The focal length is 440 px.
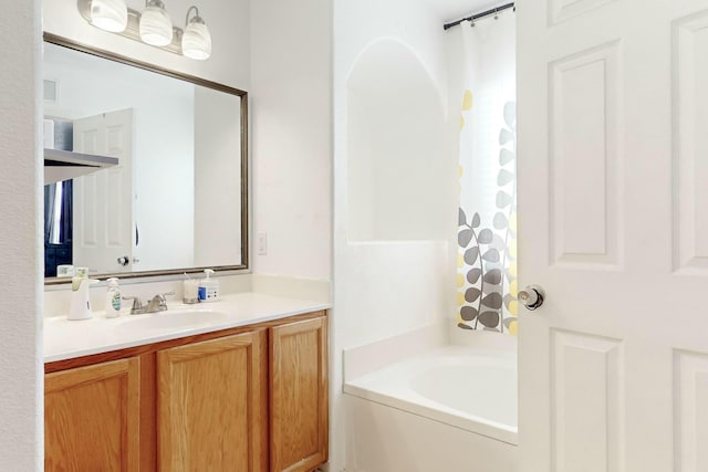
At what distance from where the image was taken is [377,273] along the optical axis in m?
2.33

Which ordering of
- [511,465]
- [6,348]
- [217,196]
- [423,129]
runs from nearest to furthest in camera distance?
1. [6,348]
2. [511,465]
3. [217,196]
4. [423,129]

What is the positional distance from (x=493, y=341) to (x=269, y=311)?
1.49 metres

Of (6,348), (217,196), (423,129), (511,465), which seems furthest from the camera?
(423,129)

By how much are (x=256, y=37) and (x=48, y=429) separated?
200 centimetres

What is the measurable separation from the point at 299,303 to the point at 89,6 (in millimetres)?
1516

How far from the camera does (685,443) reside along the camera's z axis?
43.3 inches

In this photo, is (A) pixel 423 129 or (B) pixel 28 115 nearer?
(B) pixel 28 115

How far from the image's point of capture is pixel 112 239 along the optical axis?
190cm

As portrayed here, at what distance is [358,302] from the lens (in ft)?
7.26

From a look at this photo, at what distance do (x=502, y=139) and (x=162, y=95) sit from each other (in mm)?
1810

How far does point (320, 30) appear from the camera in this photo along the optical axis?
210cm

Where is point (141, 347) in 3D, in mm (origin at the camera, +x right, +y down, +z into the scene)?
(-683, 359, 1421)

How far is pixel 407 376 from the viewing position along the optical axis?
226 cm

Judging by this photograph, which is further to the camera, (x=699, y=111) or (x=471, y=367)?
(x=471, y=367)

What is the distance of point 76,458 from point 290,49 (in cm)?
190

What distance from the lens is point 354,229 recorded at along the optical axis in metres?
2.95

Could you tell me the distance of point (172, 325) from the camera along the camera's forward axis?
6.17 ft

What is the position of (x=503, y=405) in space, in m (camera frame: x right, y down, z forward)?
(0.80, 0.91, 2.37)

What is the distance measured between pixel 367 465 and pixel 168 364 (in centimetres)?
110

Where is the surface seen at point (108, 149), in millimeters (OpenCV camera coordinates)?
(-1055, -372, 1907)

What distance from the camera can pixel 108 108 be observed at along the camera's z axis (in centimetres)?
190

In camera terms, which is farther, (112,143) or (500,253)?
(500,253)
